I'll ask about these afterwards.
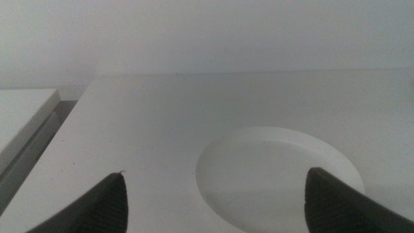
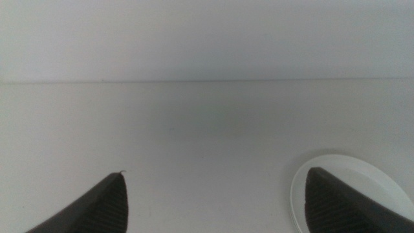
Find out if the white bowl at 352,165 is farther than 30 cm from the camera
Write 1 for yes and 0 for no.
1
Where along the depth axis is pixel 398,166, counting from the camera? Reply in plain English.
Maybe 52.5 cm.
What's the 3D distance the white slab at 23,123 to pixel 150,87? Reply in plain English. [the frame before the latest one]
It's about 22.9 cm.
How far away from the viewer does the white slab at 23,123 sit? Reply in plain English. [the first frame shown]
48.5 cm from the camera.
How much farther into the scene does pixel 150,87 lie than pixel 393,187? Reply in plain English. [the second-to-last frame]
My estimate is 25.1 cm.
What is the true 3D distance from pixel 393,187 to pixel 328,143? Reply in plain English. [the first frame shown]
approx 10.0 cm
